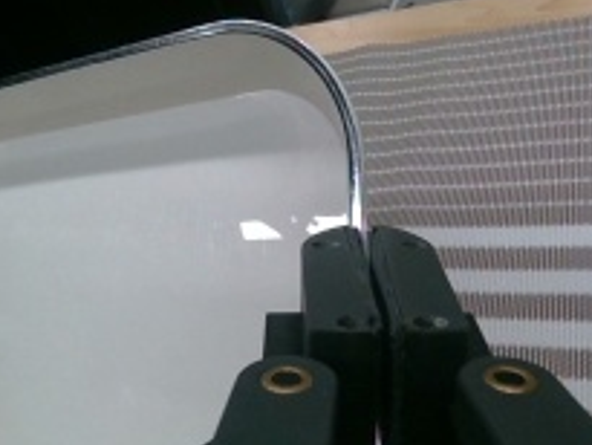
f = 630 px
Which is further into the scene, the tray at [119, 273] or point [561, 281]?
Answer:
point [561, 281]
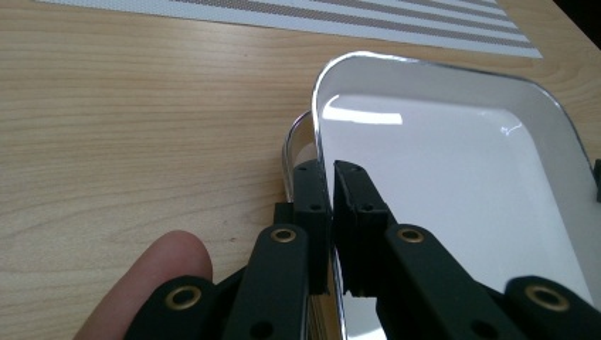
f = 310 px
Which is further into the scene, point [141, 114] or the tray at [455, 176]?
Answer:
tray at [455, 176]
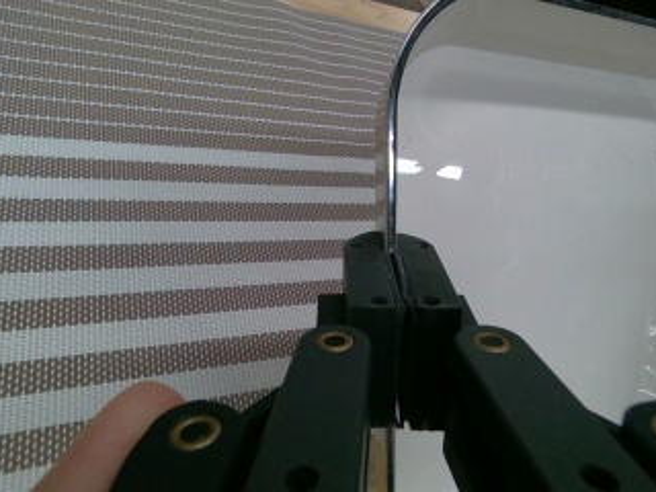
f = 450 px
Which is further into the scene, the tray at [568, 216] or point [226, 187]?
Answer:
point [226, 187]
